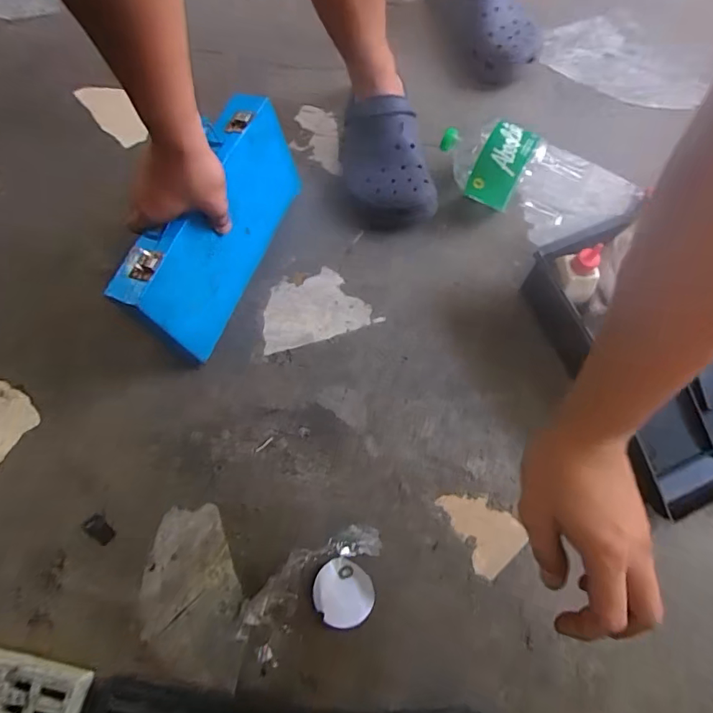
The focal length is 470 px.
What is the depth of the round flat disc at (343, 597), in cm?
52.1
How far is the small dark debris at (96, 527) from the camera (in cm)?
54.6
